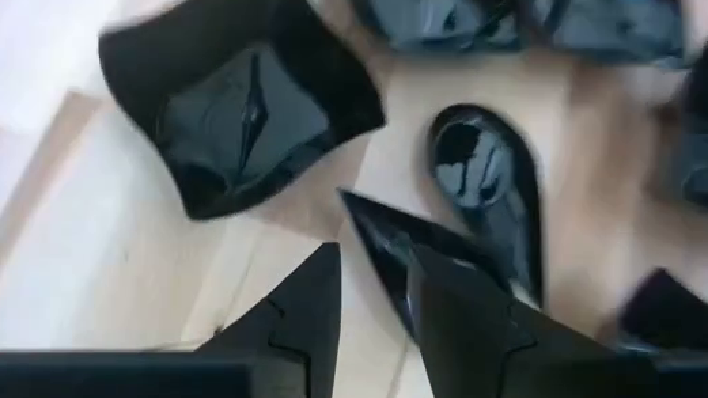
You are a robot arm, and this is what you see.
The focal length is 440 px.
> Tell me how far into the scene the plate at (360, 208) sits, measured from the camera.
7.0 inches.
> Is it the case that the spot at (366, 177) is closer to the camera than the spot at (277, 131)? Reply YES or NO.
NO.
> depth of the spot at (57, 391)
1.4 inches.
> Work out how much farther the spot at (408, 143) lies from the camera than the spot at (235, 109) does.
1.3 inches.
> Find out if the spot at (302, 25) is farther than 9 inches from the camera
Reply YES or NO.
NO.
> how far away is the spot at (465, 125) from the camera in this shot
7.8 inches.
